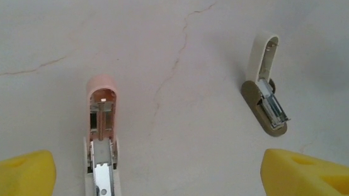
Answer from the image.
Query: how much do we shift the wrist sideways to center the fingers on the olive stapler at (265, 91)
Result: 11.8 centimetres to the right
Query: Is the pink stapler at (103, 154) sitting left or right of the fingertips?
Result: left
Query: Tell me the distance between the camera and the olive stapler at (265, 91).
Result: 26.7 centimetres
